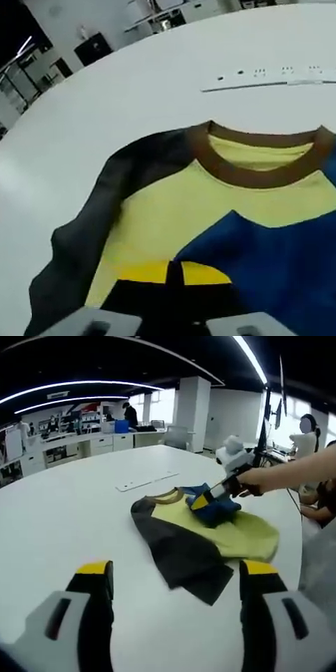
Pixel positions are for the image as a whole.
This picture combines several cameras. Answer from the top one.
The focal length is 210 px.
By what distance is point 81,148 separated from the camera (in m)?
0.36

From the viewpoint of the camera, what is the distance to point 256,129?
20.4 cm

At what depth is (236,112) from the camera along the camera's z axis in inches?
9.23

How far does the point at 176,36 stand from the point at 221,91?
0.51 metres

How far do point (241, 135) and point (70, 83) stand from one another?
3.477 ft

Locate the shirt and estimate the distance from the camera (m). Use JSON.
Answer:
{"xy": [210, 205], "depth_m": 0.168}

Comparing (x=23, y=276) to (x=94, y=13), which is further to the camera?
(x=94, y=13)

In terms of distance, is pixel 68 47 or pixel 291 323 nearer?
pixel 291 323

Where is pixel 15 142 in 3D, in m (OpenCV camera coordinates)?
(-0.682, -0.111, 0.754)

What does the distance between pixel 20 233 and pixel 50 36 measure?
310.1 cm

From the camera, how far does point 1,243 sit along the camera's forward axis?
28.8cm

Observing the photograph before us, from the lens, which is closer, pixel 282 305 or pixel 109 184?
pixel 282 305

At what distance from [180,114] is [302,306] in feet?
0.85

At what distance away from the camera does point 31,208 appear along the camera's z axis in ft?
1.00

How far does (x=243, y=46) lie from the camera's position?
355 mm

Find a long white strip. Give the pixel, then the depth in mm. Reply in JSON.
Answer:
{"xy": [299, 78], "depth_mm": 224}

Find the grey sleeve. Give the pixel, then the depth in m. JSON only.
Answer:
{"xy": [90, 225], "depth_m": 0.181}

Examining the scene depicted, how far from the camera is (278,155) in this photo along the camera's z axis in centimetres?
16.7

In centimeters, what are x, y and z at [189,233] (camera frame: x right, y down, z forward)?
(1.6, 5.2, 16.0)

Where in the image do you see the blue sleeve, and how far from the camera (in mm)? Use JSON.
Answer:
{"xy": [319, 265], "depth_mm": 97}

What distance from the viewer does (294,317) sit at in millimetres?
85
